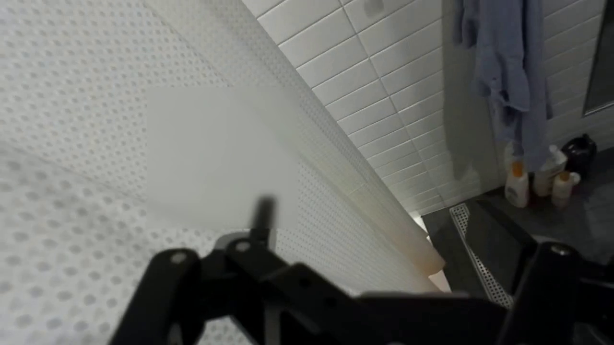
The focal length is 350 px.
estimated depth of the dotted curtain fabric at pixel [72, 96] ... 259 mm
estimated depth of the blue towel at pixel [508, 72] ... 742 mm
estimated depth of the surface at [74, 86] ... 259 mm
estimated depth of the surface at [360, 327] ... 73 mm
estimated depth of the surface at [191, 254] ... 107 mm
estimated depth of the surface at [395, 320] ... 84 mm
